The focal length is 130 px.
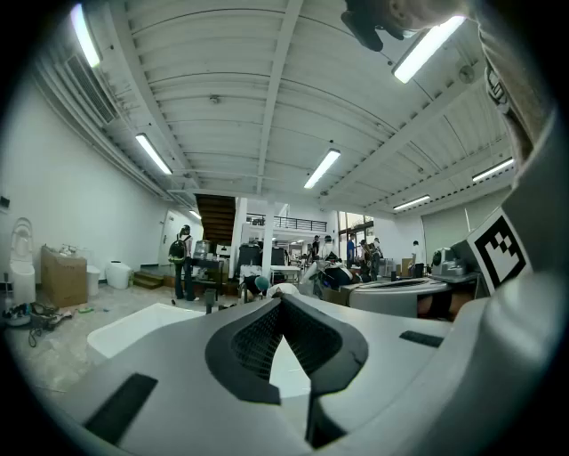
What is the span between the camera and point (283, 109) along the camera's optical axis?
4.628 feet

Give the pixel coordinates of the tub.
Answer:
[133, 325]

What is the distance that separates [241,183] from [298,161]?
5.437 feet

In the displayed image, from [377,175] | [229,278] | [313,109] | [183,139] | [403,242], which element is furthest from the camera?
[403,242]

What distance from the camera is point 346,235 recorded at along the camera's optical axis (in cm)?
497.2

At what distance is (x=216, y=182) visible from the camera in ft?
10.689

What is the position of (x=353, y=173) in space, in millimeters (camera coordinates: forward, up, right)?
(2512, 1156, 1426)

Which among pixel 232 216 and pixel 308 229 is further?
pixel 308 229

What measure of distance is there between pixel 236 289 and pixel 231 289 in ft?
0.437

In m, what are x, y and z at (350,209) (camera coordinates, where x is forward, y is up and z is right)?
(4.287, 0.642, 2.238)

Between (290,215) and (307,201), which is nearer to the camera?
(307,201)

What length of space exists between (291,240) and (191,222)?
15.109 ft

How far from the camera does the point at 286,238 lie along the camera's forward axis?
5.157 metres

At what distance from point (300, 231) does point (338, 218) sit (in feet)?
5.457

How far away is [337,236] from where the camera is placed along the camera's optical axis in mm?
4958

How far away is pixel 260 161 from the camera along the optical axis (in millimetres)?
2278

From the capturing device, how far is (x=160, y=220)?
3459mm

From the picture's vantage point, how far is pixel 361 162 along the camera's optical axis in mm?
2264
